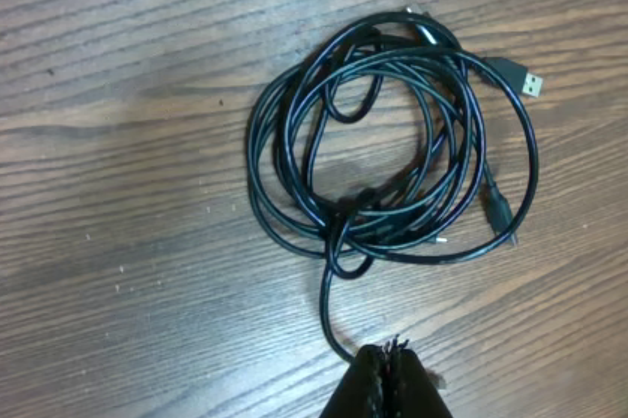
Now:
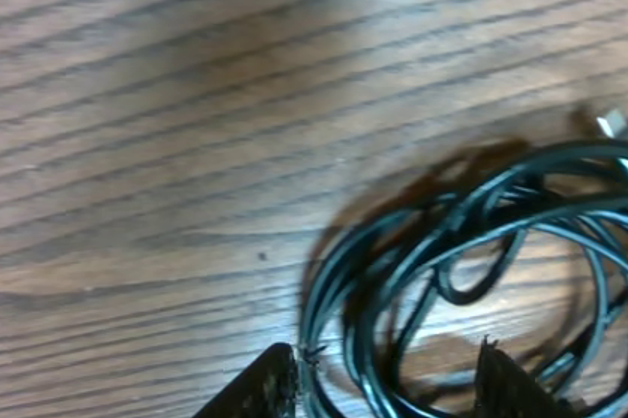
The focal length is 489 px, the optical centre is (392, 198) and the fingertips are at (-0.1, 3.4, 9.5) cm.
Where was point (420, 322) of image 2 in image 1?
[320, 138]
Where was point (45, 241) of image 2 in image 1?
[88, 91]
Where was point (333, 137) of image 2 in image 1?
[259, 26]
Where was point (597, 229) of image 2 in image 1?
[416, 75]
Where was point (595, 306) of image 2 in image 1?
[427, 131]
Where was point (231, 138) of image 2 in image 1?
[200, 26]
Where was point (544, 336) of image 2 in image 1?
[405, 163]
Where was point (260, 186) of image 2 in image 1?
[217, 56]
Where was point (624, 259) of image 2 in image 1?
[434, 91]
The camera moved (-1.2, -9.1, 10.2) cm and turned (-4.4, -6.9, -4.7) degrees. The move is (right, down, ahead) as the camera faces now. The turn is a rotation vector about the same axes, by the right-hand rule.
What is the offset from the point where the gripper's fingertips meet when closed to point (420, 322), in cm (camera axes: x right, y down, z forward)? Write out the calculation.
Match in image 1: (320, 138)
Lens distortion: small
Corrected for the turn = (320, 138) rotated by (4.4, 6.9, 4.7) degrees = (386, 97)
Parallax in y = 97 - 322 = -225 px
Pixels from centre = 97 - 198 = -101 px
Depth = (focal length * move down - pixels from centre * move ahead) / parallax = (489 * (-9.1) - (-101) * 10.2) / (-225) = (-4449.9 - (-1030.2)) / (-225) = -3419.7 / (-225) = 15.2 cm
Right of the camera = (x - centre x) * depth / focal length = (420 - 392) * 15.2 / 489 = 0.9 cm
Down from the camera = (y - centre y) * depth / focal length = (322 - 198) * 15.2 / 489 = 3.9 cm
Offset = (right, down, depth) - fingertips = (0.9, 3.9, 15.2) - (-0.1, 3.4, 9.5) = (1.0, 0.5, 5.7) cm
Would closing now pinch that exact spot? no
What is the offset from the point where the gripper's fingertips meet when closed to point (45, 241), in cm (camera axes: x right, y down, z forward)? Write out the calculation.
Match in image 1: (88, 91)
Lens distortion: small
Corrected for the turn = (88, 91) rotated by (4.4, 6.9, 4.7) degrees = (170, 38)
Parallax in y = 38 - 241 = -203 px
Pixels from centre = 38 - 198 = -160 px
Depth = (focal length * move down - pixels from centre * move ahead) / parallax = (489 * (-9.1) - (-160) * 10.2) / (-203) = (-4449.9 - (-1632)) / (-203) = -2817.9 / (-203) = 13.9 cm
Right of the camera = (x - centre x) * depth / focal length = (45 - 392) * 13.9 / 489 = -9.9 cm
Down from the camera = (y - centre y) * depth / focal length = (241 - 198) * 13.9 / 489 = 1.2 cm
Offset = (right, down, depth) - fingertips = (-9.9, 1.2, 13.9) - (-0.1, 3.4, 9.5) = (-9.8, -2.2, 4.4) cm
Would closing now pinch that exact spot? no
